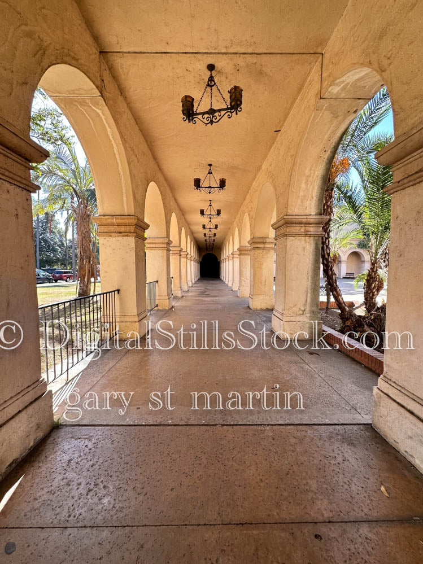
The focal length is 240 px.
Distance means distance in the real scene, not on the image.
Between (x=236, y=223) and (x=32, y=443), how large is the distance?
1255 centimetres

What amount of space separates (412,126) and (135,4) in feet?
10.5

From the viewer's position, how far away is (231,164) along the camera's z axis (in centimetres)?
691

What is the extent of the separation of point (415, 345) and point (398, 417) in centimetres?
63

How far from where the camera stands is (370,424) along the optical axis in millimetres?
2355

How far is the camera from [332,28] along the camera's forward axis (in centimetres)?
303

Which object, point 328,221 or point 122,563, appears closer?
point 122,563

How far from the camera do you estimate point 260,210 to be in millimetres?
7803

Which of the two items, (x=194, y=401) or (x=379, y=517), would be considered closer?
(x=379, y=517)

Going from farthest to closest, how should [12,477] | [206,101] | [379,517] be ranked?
[206,101] > [12,477] > [379,517]

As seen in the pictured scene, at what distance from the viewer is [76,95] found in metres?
3.51

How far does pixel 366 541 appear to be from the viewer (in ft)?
4.47

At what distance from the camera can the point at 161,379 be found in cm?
332

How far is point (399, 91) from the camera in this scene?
2.06 m

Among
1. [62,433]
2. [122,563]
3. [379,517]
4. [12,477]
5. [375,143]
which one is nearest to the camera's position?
[122,563]

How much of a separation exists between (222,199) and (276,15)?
7.66m

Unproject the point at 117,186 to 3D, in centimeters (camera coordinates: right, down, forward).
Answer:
(-182, -186, 471)

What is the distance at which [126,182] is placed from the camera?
15.4 feet

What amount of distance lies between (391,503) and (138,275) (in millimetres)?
4815

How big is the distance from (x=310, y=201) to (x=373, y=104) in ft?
9.64

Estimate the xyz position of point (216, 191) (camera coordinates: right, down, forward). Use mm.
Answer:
(195, -3426, 9201)

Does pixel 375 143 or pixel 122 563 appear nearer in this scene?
pixel 122 563

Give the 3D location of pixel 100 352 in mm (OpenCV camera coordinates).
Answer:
(-1974, 1262, 4321)
